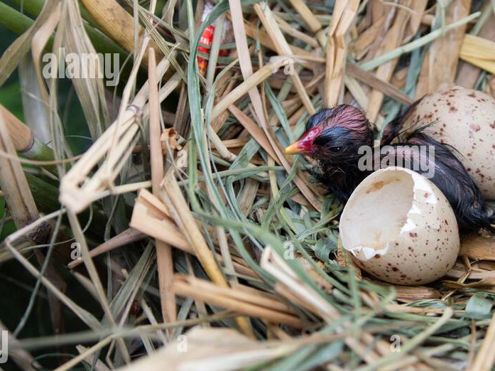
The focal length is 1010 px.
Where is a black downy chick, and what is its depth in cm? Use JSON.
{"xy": [355, 150], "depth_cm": 29.2}
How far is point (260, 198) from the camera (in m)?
0.288
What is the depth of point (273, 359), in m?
0.212
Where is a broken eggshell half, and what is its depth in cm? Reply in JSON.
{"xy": [400, 228], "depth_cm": 27.0}
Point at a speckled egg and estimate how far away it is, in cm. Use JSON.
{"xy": [484, 141], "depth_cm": 28.9}
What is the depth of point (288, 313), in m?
0.239
